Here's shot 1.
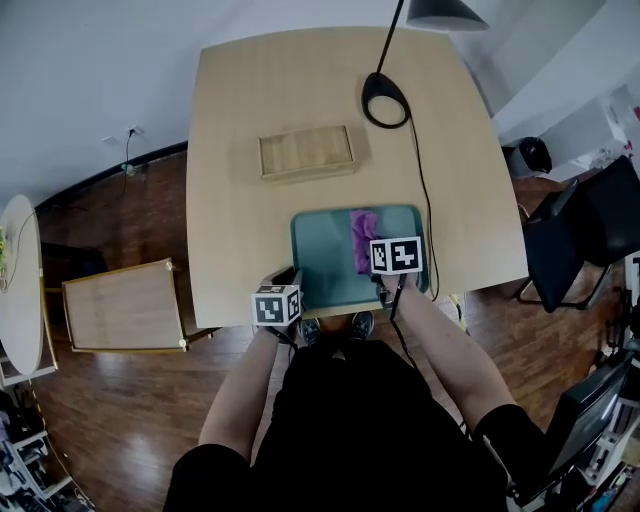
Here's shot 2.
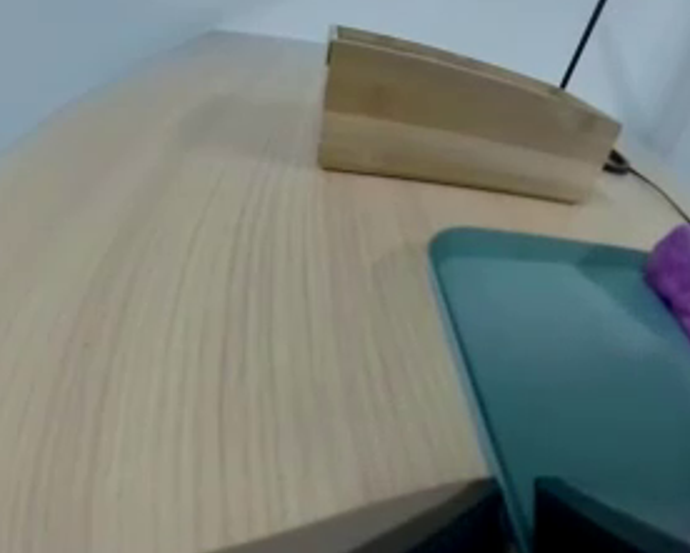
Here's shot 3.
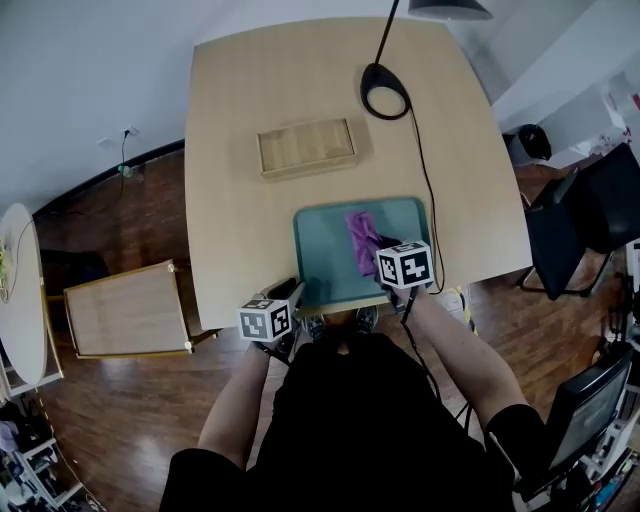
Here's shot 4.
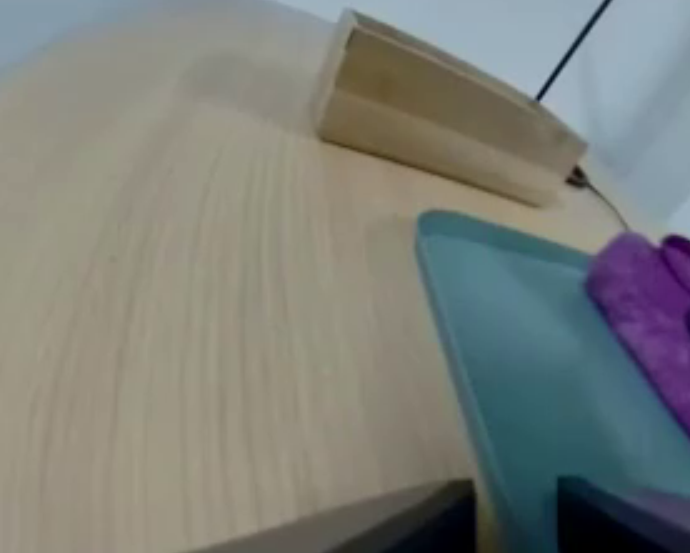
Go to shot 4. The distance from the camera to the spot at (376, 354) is 0.147 metres.
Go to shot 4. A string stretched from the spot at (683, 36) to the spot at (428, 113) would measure 1.117 metres.
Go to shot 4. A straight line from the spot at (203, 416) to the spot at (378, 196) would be 0.172 metres long.
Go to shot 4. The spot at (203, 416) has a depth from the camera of 0.110 metres.
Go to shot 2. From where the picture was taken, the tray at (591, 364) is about 0.141 metres away.
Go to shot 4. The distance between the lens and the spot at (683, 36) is 0.687 metres.
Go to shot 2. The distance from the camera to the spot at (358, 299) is 0.164 metres.
